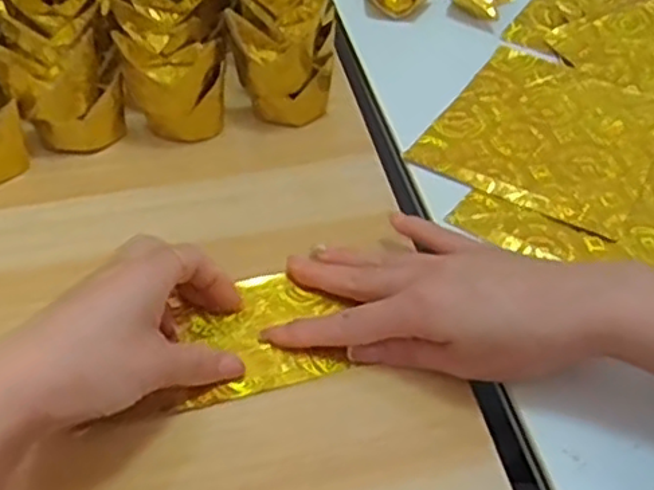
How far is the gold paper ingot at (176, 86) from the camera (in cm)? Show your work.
Endpoints: (120, 67), (226, 67)
Real span ≈ 6.6 cm
Span in the image = 226 - 120 = 106 px
Focal length ≈ 770 px
Depth = focal length * real span / span in the image = 770 * 6.6 / 106 = 47.9 cm
